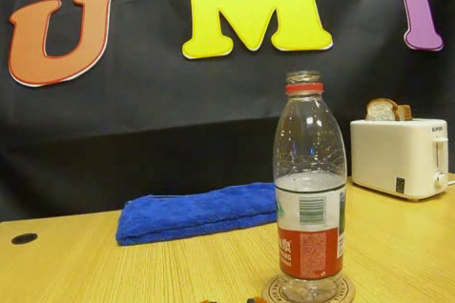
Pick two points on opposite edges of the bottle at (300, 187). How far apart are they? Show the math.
Actual size ≈ 5.4 cm
Edge pixels: (275, 187), (344, 187)
Apparent size = 344 − 275 = 69 px
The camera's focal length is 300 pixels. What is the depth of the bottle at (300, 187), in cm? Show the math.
Distance from the camera = focal length × actual size / apparent size = 300 × 5.4 / 69 = 23.5 cm
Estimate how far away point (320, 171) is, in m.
0.22
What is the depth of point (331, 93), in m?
0.64
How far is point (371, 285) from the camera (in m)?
0.27
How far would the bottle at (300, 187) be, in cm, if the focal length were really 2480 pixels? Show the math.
Distance from the camera = focal length × actual size / apparent size = 2480 × 5.4 / 69 = 194.1 cm
